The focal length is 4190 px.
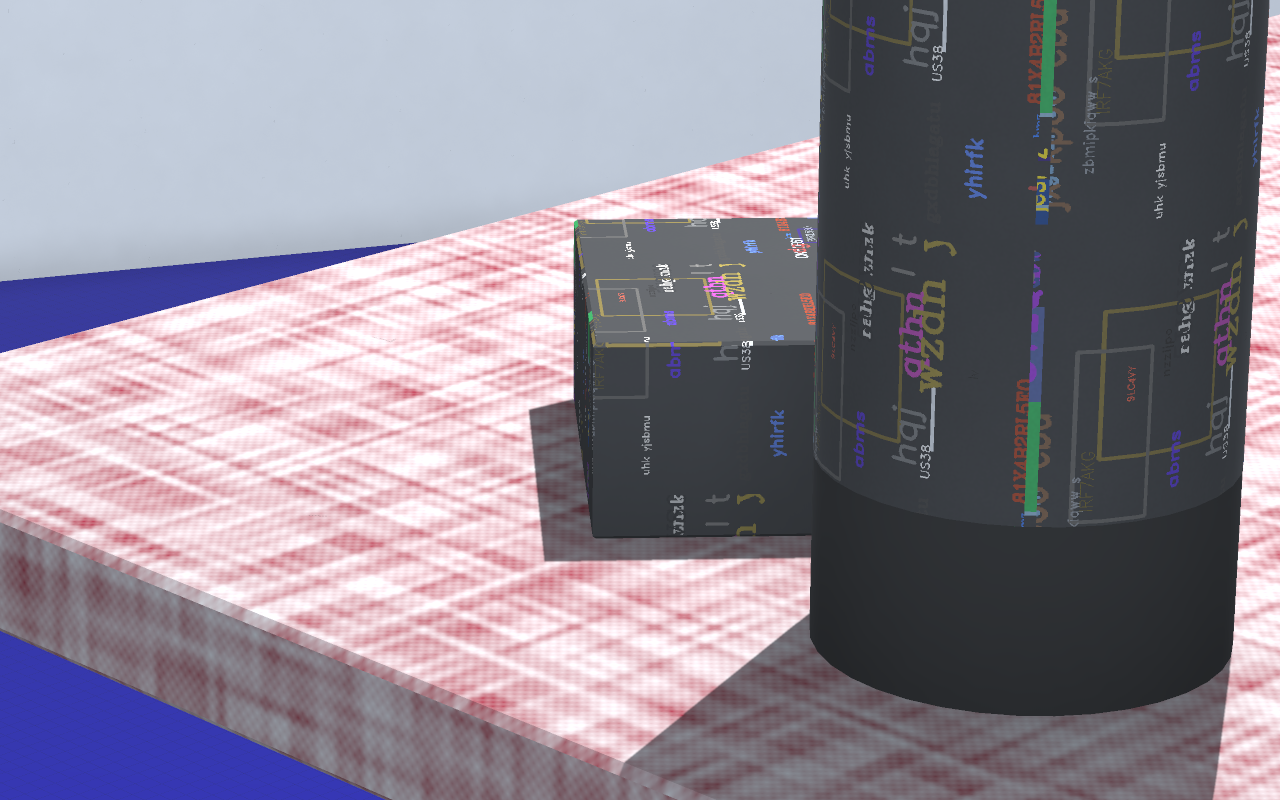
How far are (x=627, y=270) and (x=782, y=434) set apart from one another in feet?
0.22

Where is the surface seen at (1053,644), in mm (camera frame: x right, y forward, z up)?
(82, 828, -48)

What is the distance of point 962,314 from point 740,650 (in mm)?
97

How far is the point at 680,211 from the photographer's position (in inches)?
46.25

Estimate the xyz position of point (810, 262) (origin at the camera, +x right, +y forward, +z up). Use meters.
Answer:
(0.039, 0.970, 0.032)

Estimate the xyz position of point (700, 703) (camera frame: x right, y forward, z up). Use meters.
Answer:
(0.012, 0.837, -0.061)

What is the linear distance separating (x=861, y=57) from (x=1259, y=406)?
241 millimetres

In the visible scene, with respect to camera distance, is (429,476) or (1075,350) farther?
(429,476)

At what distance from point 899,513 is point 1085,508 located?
3.7 centimetres

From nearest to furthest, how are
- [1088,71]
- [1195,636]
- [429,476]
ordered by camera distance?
[1088,71], [1195,636], [429,476]

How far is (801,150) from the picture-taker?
4.060ft

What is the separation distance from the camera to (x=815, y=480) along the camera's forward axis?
858 mm

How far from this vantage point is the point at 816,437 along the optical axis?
85.4 centimetres

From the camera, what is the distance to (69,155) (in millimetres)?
3256

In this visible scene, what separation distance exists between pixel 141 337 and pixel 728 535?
0.20 m

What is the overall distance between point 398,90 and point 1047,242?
8.381ft

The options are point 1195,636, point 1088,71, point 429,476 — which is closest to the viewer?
point 1088,71

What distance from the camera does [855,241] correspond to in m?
0.82

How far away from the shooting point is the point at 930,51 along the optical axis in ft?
2.62

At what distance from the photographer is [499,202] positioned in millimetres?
3391

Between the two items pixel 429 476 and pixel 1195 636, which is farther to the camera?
pixel 429 476

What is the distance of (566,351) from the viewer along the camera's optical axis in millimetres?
1053

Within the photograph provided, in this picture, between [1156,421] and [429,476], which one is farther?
[429,476]
